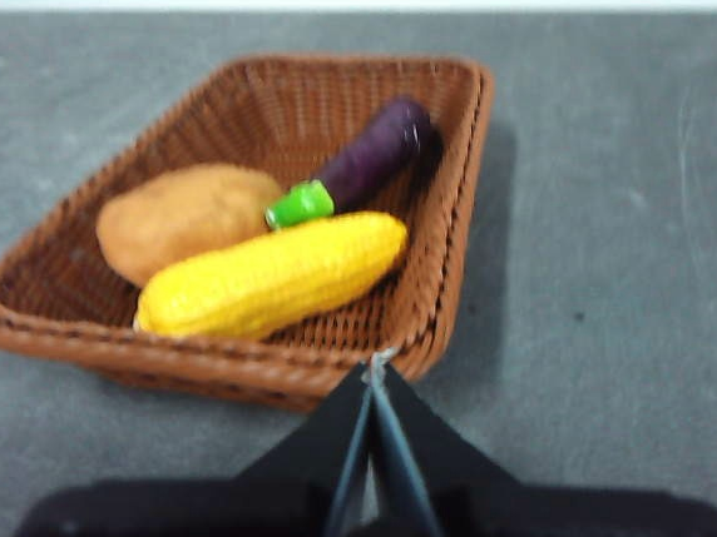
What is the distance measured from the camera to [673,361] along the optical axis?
25.5 centimetres

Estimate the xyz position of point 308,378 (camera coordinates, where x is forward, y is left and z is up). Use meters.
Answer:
(0.181, 0.016, -0.035)

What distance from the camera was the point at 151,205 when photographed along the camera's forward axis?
0.257 meters

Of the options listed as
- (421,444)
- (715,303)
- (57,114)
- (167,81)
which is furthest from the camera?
(167,81)

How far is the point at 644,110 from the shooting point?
1.444 ft

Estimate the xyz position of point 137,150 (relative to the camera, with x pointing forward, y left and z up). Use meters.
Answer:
(0.315, 0.121, 0.065)

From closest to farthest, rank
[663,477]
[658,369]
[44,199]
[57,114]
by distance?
[663,477], [658,369], [44,199], [57,114]

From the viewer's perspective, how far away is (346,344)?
10.27 inches

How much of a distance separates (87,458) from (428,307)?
15.5 cm

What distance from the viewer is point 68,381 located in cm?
27.0

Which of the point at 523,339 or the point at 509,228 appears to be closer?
the point at 523,339

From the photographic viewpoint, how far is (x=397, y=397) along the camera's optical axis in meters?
0.107

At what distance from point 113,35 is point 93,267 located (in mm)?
501

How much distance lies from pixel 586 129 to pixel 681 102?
94 millimetres

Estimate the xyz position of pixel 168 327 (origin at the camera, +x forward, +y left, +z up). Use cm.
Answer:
(22.6, 7.5, -2.3)

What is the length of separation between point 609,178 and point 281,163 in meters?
0.224

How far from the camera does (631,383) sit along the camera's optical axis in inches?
9.75

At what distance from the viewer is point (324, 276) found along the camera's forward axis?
25.5cm

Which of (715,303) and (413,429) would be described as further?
(715,303)

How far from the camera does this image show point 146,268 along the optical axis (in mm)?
253

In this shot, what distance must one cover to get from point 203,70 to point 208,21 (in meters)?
0.162

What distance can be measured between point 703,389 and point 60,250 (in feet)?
0.957

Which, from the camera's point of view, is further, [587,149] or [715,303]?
[587,149]
